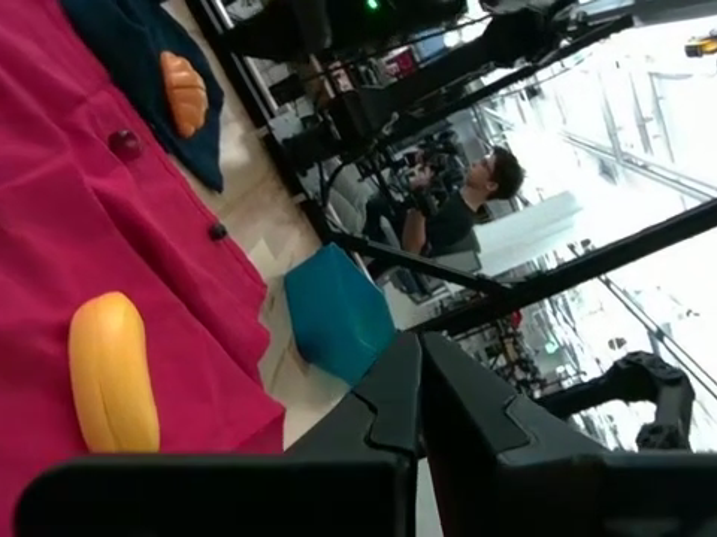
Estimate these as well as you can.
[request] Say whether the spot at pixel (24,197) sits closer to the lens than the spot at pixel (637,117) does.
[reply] Yes
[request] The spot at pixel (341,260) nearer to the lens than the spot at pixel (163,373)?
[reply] No
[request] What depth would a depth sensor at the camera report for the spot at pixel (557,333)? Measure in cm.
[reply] 431.2 cm
